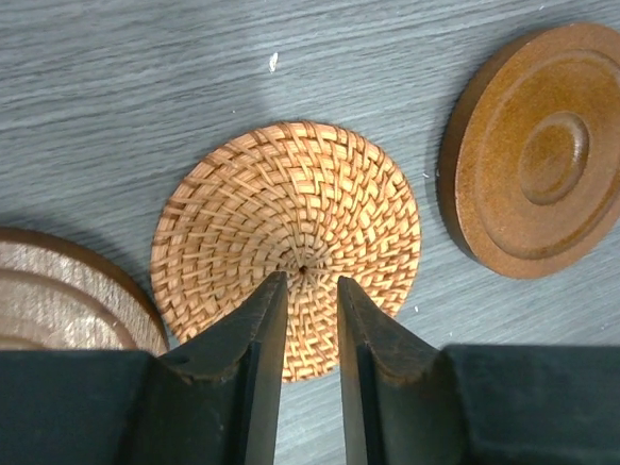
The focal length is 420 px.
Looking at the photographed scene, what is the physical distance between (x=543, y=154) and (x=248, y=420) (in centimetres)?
17.4

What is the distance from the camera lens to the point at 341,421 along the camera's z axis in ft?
0.661

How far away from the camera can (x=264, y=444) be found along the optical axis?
0.279 ft

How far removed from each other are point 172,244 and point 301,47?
79 millimetres

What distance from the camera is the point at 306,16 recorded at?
0.448 feet

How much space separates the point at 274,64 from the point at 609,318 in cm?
24.3

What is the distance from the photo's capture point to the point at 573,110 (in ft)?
0.567

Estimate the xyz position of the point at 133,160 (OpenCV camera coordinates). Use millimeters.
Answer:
(-57, -23, 134)

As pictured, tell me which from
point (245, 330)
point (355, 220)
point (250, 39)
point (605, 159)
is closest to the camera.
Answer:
point (245, 330)

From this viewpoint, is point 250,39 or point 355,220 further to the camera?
point 355,220

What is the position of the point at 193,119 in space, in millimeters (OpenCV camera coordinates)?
(-38, -37, 136)

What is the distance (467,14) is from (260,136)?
0.091 meters

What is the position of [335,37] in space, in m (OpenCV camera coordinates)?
(0.009, -0.066, 0.141)

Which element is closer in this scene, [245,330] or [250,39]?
[245,330]

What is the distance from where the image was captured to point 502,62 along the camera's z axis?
6.06 inches

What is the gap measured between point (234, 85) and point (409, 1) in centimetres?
6.9

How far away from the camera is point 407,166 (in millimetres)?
167

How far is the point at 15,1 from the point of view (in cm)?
11.2

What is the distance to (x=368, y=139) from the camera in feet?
0.518

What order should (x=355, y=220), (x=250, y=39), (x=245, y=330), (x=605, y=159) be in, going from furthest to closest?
(x=605, y=159), (x=355, y=220), (x=250, y=39), (x=245, y=330)

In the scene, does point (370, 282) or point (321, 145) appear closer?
point (321, 145)

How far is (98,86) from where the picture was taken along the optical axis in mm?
125

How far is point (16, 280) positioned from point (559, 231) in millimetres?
218
